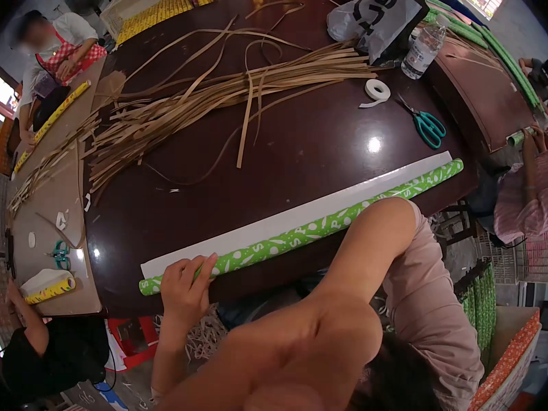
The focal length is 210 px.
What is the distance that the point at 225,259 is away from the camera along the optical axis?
1.004 ft

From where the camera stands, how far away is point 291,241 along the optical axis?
30.6 centimetres

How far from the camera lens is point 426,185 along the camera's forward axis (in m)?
0.32

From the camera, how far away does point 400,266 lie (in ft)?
0.66

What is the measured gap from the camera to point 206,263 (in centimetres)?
29.5

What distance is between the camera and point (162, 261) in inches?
12.72

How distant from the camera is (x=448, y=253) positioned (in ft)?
3.30

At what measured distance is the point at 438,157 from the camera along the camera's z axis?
1.156 feet
